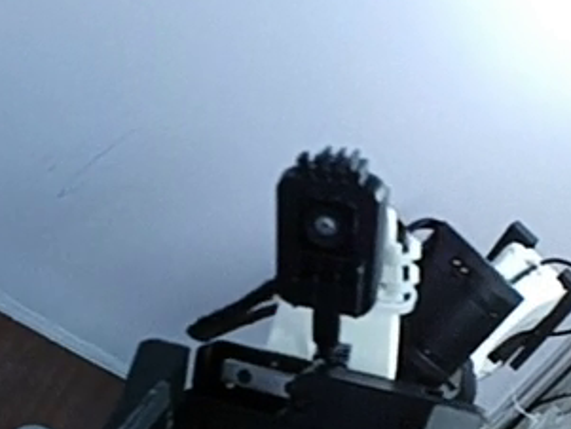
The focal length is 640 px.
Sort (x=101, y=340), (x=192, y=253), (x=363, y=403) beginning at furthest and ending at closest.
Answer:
(x=101, y=340) → (x=192, y=253) → (x=363, y=403)

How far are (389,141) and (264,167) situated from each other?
0.457 ft

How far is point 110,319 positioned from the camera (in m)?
0.79

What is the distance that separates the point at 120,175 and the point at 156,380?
0.54 meters

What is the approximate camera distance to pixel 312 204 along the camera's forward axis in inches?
8.21

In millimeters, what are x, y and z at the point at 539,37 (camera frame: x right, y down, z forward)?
(268, -190, 627)

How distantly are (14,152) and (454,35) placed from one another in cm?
51.1

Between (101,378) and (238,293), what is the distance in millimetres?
195

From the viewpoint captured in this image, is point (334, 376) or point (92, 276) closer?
point (334, 376)

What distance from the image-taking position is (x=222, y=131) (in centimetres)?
69.0

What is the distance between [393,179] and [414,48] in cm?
14.5

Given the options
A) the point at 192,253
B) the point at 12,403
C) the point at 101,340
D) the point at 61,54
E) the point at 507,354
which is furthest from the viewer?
the point at 101,340

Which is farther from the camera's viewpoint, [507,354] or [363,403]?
[507,354]

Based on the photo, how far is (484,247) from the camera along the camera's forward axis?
723 millimetres

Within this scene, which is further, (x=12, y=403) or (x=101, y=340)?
(x=101, y=340)

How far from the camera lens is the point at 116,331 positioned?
0.80 meters

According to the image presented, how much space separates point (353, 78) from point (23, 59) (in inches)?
14.24

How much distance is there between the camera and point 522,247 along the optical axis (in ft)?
1.69

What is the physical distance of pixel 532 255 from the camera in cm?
51.0

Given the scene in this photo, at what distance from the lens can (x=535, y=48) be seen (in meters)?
0.63

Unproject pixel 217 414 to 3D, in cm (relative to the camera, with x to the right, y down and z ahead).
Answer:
(-2.6, 7.7, 23.8)

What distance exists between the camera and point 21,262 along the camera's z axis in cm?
76.8

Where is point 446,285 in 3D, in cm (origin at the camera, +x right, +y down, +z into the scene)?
(7.4, 3.1, 28.7)
